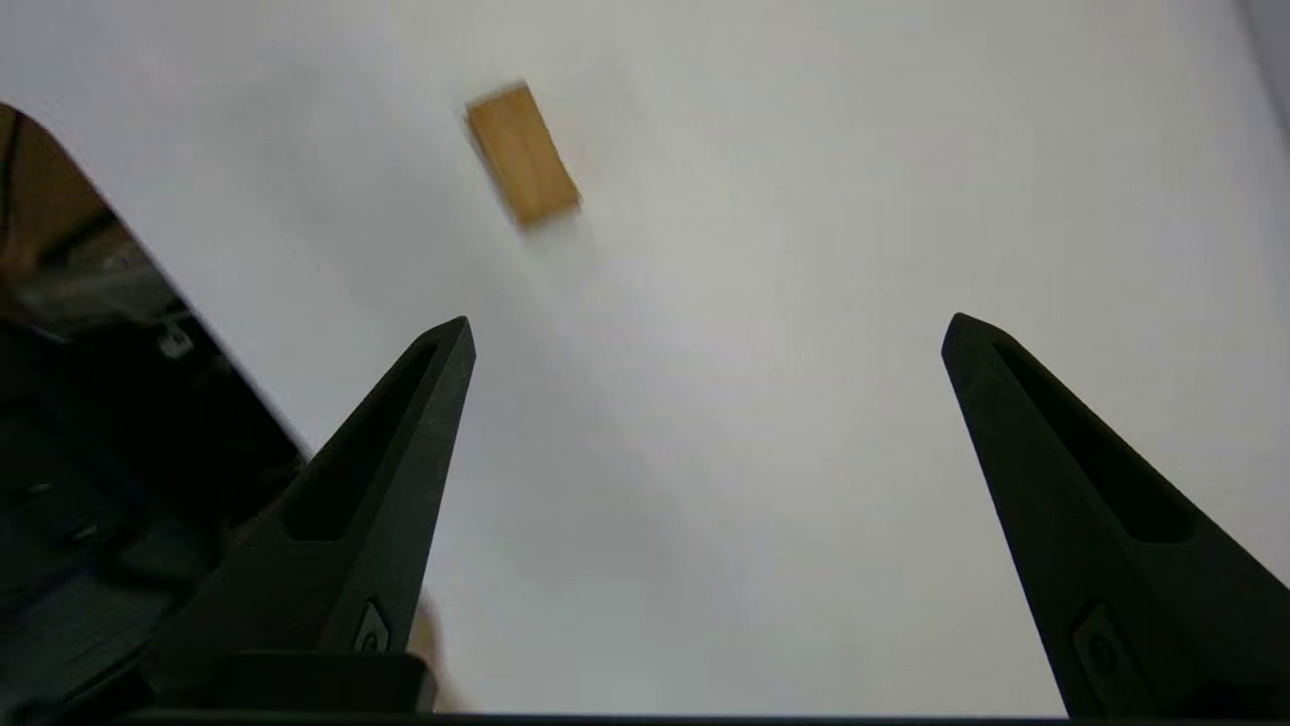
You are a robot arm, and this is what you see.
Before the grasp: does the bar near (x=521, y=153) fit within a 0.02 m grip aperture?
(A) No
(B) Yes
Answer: (A)
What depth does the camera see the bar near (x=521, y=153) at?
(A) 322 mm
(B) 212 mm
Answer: (A)
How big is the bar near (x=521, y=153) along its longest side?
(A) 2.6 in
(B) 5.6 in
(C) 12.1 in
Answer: (A)
